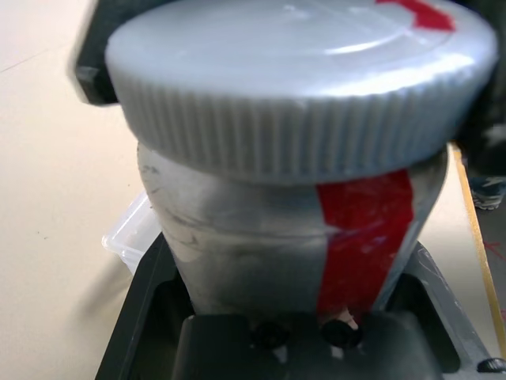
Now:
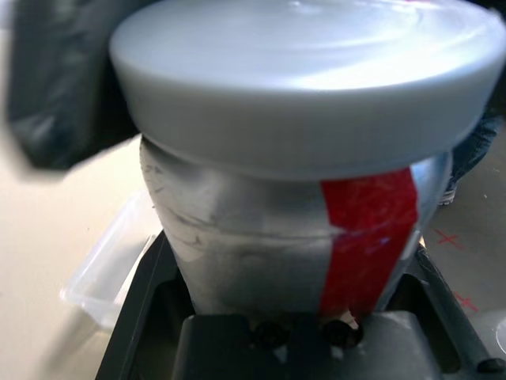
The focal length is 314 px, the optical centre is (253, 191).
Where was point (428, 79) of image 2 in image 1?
moved
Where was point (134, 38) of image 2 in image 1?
moved
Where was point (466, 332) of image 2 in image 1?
on the gripper
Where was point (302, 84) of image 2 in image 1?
moved
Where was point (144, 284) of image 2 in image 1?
on the gripper
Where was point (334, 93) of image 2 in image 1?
moved
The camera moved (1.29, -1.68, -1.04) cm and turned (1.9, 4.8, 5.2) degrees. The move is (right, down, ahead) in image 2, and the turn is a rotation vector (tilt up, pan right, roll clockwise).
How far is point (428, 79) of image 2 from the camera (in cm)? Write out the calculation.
Same point in image 1: it moved, so can't triangulate
Estimated depth ≈ 4.6 cm
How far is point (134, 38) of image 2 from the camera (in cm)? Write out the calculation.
Same point in image 1: it moved, so can't triangulate
Estimated depth ≈ 5.5 cm
